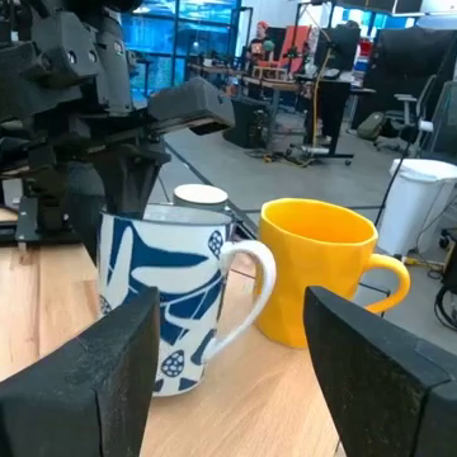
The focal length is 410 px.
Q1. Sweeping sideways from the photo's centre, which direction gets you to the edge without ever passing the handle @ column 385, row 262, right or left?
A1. Left

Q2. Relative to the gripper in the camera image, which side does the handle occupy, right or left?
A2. Right

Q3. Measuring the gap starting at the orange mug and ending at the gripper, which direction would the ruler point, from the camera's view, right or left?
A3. Left

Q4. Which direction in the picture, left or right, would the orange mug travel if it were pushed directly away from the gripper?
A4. Right

